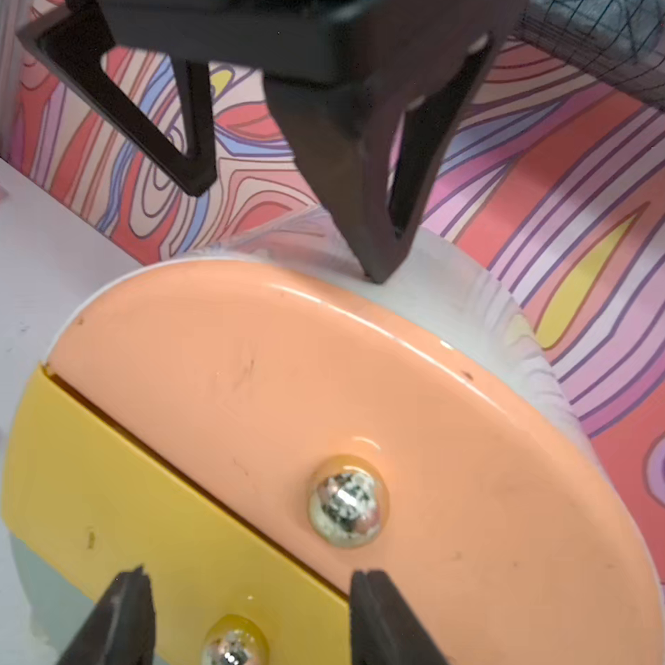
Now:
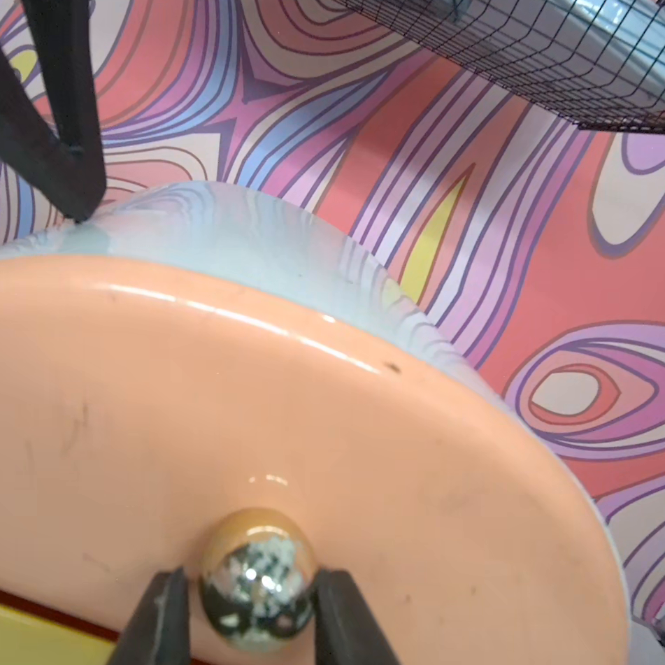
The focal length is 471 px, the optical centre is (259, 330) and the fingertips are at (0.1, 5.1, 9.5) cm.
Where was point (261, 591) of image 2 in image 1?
[345, 503]
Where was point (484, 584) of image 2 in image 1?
[524, 562]
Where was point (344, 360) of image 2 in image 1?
[432, 363]
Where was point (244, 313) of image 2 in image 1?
[365, 318]
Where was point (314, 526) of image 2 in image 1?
[393, 479]
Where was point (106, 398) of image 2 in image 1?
[266, 359]
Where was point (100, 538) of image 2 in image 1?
[246, 450]
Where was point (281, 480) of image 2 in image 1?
[375, 444]
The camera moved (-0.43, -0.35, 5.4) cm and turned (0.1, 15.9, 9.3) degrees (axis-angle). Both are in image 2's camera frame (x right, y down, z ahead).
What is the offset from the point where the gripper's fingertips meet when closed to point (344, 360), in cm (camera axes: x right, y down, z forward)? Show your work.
Match in image 1: (432, 363)
Lens distortion: small
Without the rotation = (432, 363) rotated by (-0.1, -15.9, -9.3) degrees = (298, 345)
Disparity in x = 298 - 344 = -46 px
Pixels from centre = 298 - 259 = 39 px
Depth = (focal length · move right - pixels from centre · move ahead) / disparity = (471 · (-0.43) - 39 · 5.4) / (-46) = (-202.53 - 210.6) / (-46) = -413.13 / (-46) = 9.0 cm
Right of the camera = (x - centre x) · depth / focal length = (344 - 259) · 9.0 / 471 = 1.6 cm
Down from the camera = (y - centre y) · depth / focal length = (360 - 330) · 9.0 / 471 = 0.6 cm
From the fingertips = (right, down, depth) - fingertips = (1.6, 0.6, 9.0) - (0.1, 5.1, 9.5) = (1.5, -4.5, -0.5) cm
Between the fingers? no
